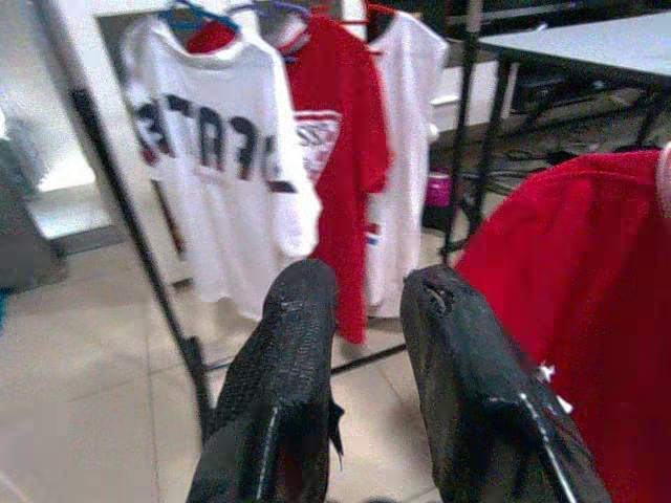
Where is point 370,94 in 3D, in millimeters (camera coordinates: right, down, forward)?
(47, -228, 622)

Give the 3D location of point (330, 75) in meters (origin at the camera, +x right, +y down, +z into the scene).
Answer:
(-0.011, -0.252, 0.612)

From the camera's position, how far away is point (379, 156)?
0.668 meters

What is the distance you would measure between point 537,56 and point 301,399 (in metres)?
0.895

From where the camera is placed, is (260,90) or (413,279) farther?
(260,90)

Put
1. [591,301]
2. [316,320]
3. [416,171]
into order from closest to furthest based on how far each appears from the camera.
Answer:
1. [316,320]
2. [591,301]
3. [416,171]

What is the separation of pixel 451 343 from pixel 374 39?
2.430ft

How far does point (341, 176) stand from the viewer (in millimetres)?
685

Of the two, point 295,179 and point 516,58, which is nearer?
point 295,179

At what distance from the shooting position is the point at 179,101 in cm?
64.0

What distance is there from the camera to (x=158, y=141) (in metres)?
0.702

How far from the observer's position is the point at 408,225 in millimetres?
822

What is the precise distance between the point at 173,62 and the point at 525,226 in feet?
1.775

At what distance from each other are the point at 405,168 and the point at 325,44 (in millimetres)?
255

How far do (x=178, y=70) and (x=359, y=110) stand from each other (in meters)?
0.268

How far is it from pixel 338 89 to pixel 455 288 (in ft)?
1.944

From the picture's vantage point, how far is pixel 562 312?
0.325m

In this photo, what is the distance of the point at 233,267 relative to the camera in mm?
826

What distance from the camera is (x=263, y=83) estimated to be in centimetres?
56.5

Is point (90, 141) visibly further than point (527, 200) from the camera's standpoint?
Yes

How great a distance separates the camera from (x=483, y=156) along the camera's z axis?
1.006m

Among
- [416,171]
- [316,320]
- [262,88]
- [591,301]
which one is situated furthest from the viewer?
[416,171]

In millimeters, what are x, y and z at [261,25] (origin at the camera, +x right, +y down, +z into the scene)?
(-113, -330, 620)
